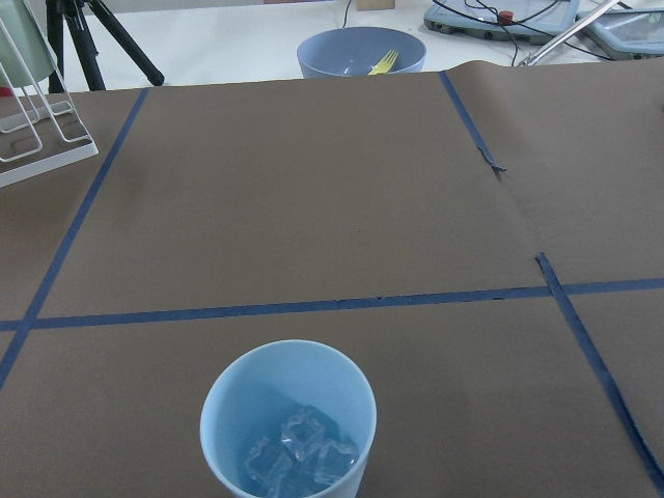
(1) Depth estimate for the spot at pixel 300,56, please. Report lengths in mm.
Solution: Roughly 726 millimetres from the viewpoint.
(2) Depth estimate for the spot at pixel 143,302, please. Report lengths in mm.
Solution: Roughly 375 millimetres from the viewpoint.
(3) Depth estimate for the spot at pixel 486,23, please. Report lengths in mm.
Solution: Roughly 980 millimetres from the viewpoint.
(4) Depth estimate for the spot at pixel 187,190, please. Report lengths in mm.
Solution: Roughly 479 millimetres from the viewpoint.
